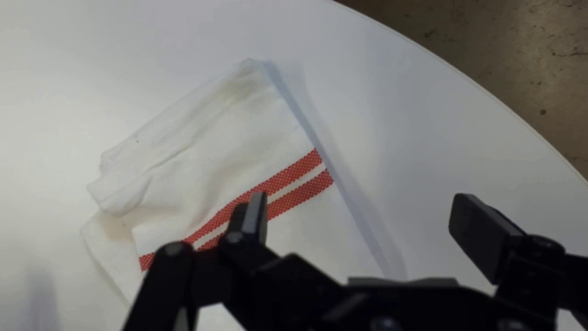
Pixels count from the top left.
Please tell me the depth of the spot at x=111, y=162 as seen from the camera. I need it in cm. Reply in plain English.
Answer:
Approximately 24.8 cm.
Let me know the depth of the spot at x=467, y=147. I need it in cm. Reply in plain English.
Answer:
Roughly 20.6 cm from the viewpoint.
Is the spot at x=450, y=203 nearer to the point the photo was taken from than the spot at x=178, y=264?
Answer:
no
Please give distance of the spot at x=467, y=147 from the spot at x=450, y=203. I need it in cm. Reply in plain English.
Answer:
About 3.6 cm, straight-line.
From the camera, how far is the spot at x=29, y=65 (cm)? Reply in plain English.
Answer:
Roughly 26.4 cm.
